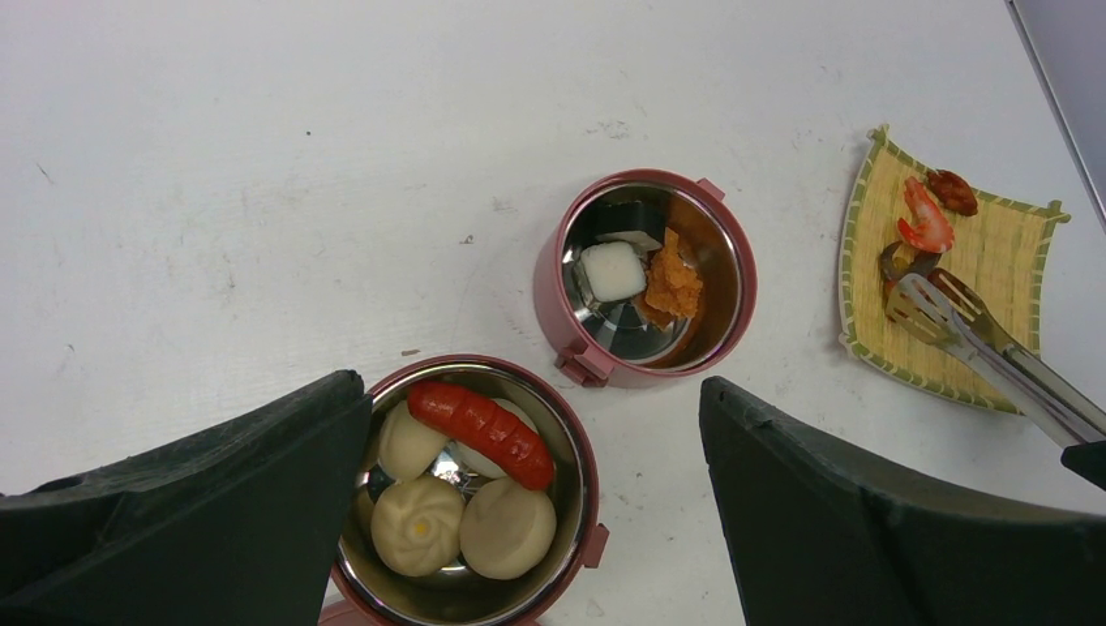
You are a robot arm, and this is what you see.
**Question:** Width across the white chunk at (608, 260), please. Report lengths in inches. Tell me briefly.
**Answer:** The physical width of the white chunk at (608, 260) comes out to 1.6in.

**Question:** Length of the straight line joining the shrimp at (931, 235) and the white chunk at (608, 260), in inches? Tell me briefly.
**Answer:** The distance separating the shrimp at (931, 235) and the white chunk at (608, 260) is roughly 12.1in.

